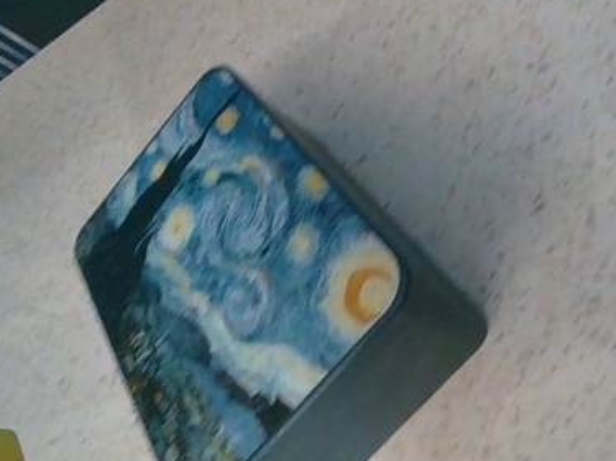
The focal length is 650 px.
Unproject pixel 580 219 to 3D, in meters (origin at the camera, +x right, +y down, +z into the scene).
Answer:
(0.113, -0.005, 0.261)

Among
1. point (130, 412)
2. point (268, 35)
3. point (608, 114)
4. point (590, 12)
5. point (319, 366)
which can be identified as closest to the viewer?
point (319, 366)

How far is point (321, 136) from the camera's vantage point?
0.366 metres

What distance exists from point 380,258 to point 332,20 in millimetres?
220

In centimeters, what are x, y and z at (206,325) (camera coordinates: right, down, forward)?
(-4.1, 3.9, 26.4)

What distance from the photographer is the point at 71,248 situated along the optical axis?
1.590ft

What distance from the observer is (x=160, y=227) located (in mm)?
304

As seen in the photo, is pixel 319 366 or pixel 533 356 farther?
pixel 533 356

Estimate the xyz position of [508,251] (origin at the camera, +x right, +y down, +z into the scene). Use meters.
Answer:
(0.087, 0.009, 0.276)

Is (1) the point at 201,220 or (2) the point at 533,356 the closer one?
(2) the point at 533,356

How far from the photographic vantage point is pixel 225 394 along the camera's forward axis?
0.246 metres

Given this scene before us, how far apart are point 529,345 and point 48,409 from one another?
32.7 cm

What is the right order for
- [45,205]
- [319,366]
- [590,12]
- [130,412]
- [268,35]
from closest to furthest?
[319,366], [590,12], [130,412], [268,35], [45,205]

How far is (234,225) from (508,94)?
0.144 m

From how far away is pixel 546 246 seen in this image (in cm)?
26.6

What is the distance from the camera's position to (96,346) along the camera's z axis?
427 millimetres

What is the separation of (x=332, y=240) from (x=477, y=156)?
102 mm

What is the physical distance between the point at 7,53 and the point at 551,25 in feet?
1.784

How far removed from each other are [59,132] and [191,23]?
0.159 meters

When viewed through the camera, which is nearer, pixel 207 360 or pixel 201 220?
pixel 207 360

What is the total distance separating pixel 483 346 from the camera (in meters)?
0.269

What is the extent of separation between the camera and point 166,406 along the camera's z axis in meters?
0.263

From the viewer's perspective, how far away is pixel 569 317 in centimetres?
25.1
